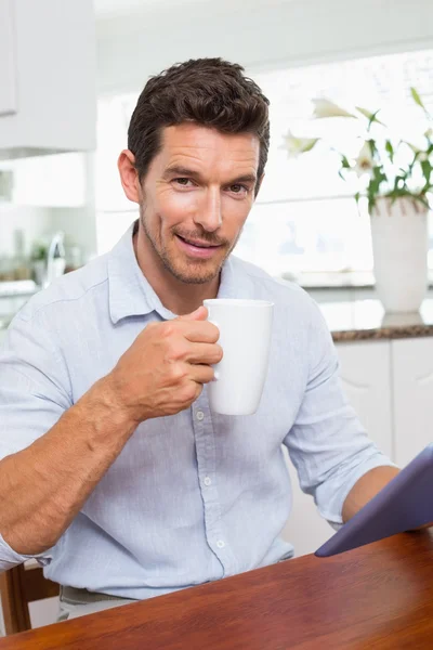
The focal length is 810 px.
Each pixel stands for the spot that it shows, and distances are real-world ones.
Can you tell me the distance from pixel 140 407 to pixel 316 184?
5.13 metres

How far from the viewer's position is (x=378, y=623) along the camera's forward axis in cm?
74

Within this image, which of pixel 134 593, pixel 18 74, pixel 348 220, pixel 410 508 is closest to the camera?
pixel 410 508

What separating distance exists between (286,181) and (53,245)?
1.95 metres

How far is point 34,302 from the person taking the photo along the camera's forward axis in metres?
1.17

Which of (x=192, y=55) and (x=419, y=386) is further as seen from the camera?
(x=192, y=55)

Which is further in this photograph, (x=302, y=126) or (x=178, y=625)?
(x=302, y=126)

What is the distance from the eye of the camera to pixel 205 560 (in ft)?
3.82

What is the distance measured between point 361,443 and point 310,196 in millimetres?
4729

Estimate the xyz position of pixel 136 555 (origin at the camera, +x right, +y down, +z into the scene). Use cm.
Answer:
(-11, 33, 115)

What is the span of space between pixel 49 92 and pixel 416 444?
1.38 meters

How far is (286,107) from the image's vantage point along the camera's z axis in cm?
595

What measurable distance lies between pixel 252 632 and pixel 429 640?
0.15 metres

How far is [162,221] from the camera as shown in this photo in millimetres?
1155

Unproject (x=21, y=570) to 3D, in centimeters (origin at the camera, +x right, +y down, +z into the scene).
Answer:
(-28, 35, 115)

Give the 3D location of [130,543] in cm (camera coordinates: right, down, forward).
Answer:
(-12, 31, 115)

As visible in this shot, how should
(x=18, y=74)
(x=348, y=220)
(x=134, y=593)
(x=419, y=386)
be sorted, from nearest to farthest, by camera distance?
(x=134, y=593) → (x=18, y=74) → (x=419, y=386) → (x=348, y=220)

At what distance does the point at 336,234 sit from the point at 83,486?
5.08 metres

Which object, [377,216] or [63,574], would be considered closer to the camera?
[63,574]

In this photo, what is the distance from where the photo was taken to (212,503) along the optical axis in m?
1.18

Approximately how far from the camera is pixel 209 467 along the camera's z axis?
119cm

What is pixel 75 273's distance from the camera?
124 cm

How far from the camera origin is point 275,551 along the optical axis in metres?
1.25
